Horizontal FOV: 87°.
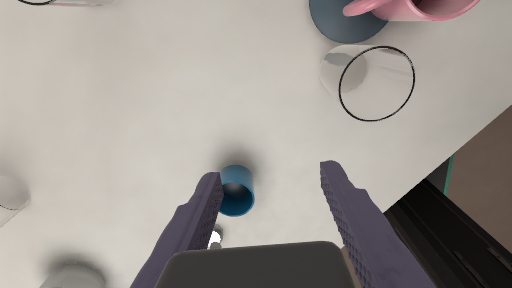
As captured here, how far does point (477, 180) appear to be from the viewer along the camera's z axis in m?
1.257

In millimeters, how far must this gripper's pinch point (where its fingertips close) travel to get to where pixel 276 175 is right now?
257

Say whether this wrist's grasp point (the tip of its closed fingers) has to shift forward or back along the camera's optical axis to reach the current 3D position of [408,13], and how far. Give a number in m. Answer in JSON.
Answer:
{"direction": "forward", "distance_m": 0.083}

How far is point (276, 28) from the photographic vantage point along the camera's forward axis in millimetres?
339

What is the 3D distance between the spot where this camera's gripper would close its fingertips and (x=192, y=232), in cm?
6.9

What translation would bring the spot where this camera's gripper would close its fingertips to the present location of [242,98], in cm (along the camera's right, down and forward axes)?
(-2.7, -8.4, 20.7)

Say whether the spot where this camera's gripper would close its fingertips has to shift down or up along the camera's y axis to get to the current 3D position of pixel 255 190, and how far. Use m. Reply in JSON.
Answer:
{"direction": "down", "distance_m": 0.053}

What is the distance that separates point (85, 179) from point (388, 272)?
46.1 centimetres

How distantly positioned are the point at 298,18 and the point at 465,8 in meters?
0.167

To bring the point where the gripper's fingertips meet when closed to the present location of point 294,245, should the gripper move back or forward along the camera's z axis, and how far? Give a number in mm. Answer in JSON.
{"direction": "back", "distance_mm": 120}

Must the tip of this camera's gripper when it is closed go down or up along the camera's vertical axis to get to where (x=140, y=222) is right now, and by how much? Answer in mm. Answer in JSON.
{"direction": "down", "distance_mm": 111}

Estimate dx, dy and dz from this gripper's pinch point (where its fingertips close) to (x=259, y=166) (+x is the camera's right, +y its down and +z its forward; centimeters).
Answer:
(-0.4, 1.3, 24.8)

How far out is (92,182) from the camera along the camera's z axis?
426 millimetres

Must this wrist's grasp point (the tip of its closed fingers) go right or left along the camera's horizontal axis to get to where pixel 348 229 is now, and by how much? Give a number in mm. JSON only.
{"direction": "right", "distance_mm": 27}

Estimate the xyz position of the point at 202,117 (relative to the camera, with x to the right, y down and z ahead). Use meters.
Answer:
(-0.076, -0.038, 0.384)

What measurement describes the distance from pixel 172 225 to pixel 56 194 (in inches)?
16.94

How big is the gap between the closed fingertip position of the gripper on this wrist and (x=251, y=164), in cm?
24.7

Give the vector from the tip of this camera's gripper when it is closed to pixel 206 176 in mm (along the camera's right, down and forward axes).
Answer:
(-38, -2, -7)

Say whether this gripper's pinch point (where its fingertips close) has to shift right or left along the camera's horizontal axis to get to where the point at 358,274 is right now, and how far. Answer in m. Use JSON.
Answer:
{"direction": "right", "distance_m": 0.027}

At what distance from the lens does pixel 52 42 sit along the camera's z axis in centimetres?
34.5
